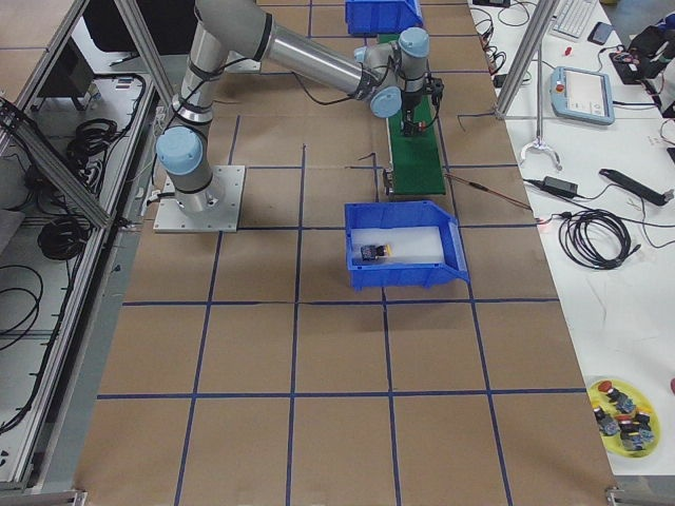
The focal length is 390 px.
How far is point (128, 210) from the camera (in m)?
2.19
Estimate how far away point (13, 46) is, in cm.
158.1
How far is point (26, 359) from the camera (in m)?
1.64
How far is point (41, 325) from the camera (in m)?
1.71
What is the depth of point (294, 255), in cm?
113.5
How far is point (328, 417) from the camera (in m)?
0.92
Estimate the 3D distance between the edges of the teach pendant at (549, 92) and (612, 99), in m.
0.24
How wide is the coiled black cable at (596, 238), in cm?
21.5
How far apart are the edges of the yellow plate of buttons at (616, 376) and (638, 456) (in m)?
0.18
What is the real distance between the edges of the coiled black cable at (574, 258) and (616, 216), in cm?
22.1
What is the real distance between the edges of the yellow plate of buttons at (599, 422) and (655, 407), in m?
0.16
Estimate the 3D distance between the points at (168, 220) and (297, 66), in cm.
62.6
